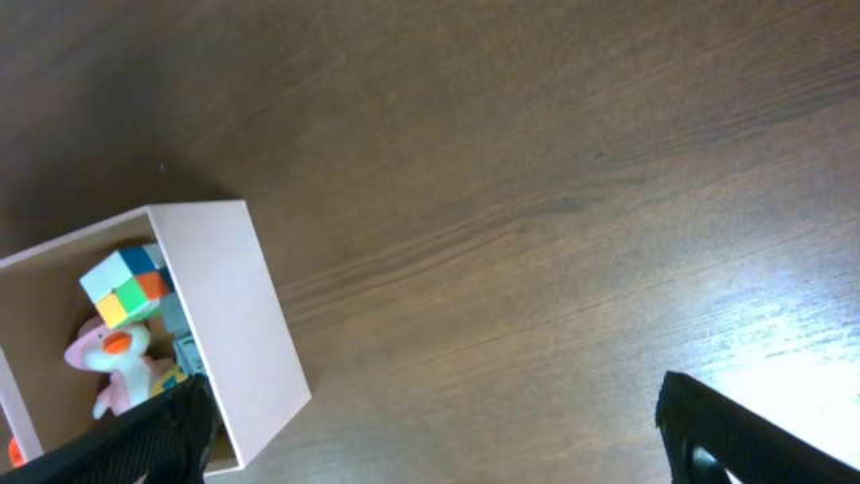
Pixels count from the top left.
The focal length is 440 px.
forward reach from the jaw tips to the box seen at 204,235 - 23 centimetres
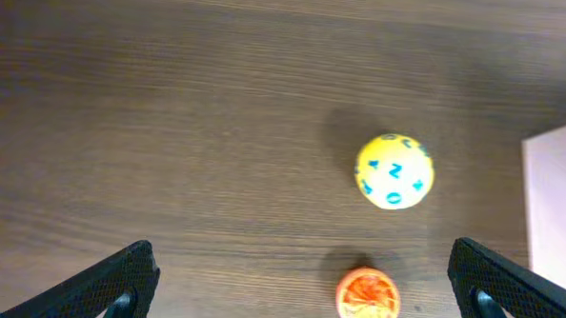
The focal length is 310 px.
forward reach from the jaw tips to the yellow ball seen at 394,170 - 14 centimetres
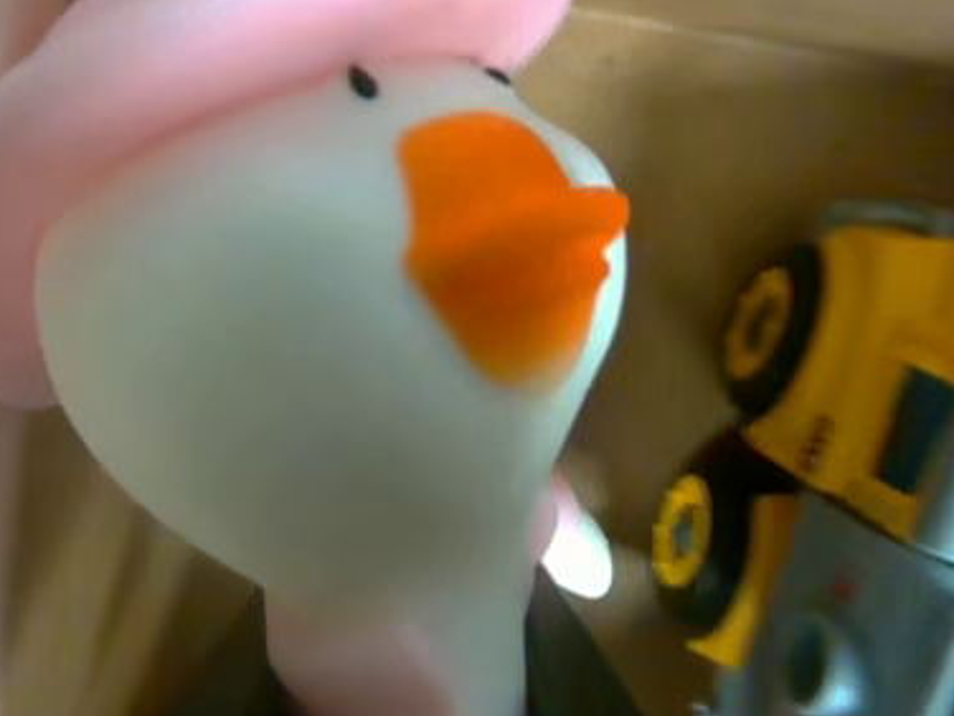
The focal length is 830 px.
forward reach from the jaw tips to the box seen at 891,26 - 10 centimetres
